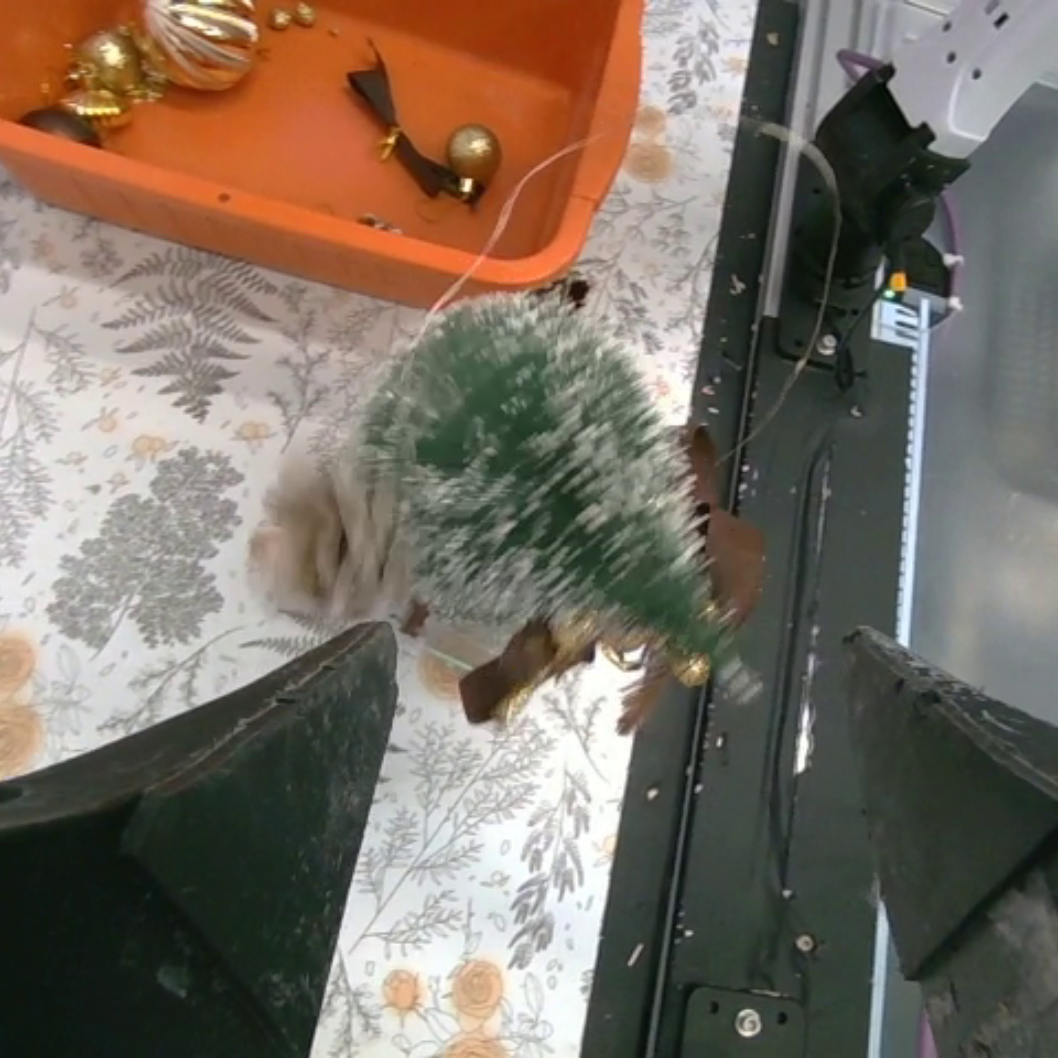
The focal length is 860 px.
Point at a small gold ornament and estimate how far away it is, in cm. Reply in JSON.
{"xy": [197, 42], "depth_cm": 54.3}
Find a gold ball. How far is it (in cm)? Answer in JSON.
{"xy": [472, 148], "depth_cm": 57.5}
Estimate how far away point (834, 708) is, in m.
0.54
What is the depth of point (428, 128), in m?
0.61
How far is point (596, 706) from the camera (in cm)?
51.7
